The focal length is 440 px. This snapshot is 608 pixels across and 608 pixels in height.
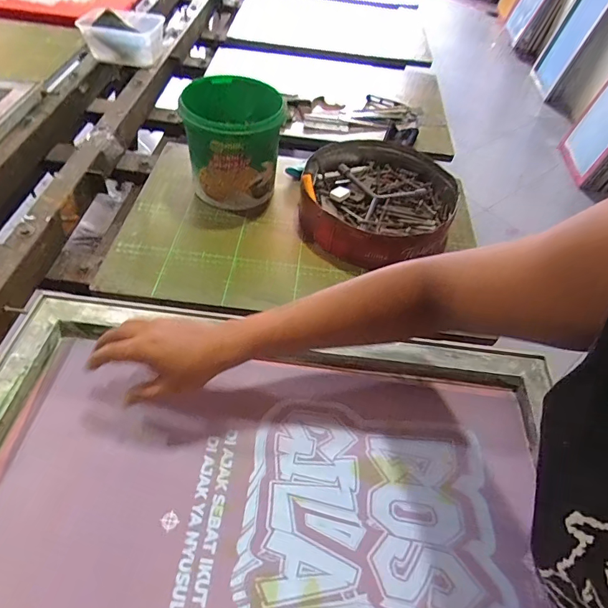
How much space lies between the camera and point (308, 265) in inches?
27.22

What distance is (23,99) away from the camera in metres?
0.816

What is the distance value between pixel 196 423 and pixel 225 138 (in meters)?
0.417

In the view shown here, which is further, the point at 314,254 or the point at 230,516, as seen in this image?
the point at 314,254

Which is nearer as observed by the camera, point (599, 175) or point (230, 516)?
point (230, 516)

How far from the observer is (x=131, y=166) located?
860 mm

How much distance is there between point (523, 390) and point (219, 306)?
1.382 ft

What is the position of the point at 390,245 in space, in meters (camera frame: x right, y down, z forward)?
(0.132, -0.088, 0.660)

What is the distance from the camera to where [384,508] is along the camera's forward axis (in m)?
0.467

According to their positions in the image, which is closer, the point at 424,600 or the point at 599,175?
the point at 424,600

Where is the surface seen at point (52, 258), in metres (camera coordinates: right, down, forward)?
(-0.380, -0.069, 0.658)

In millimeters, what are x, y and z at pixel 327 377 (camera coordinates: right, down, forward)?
(31, 95, 560)

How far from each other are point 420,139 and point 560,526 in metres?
0.812

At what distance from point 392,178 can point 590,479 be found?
0.628 metres

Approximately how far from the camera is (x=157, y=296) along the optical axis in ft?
2.061

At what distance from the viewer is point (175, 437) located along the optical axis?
501 millimetres

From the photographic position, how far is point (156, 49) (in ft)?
3.242

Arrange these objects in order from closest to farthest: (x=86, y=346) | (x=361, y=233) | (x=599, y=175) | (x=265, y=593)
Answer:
(x=265, y=593)
(x=86, y=346)
(x=361, y=233)
(x=599, y=175)

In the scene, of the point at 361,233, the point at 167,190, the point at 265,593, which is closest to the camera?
the point at 265,593

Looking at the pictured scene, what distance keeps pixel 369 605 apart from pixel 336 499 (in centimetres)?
9.8

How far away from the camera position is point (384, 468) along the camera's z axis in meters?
0.493

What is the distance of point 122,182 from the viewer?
89.4 cm

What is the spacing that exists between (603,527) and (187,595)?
351 mm
